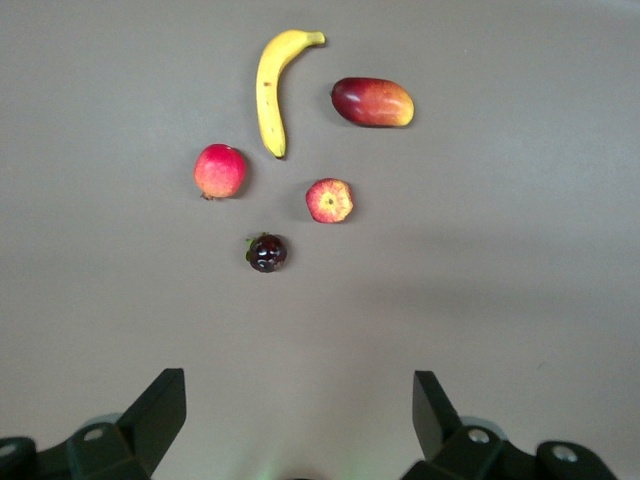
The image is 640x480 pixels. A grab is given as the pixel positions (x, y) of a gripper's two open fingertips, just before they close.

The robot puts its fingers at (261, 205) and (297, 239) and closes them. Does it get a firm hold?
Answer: No

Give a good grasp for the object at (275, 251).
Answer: [[250, 234], [286, 268]]

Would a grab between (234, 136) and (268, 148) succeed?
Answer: No

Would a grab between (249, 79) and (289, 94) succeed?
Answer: Yes

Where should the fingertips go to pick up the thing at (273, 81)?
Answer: [[252, 80], [287, 93]]

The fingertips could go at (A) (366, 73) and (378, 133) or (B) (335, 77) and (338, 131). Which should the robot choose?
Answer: A

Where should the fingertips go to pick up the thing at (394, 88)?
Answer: [[370, 132], [373, 74]]

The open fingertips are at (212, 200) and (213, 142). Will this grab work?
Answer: Yes

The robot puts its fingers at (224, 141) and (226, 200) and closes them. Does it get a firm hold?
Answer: Yes

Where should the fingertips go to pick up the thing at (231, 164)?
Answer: [[221, 140], [221, 201]]

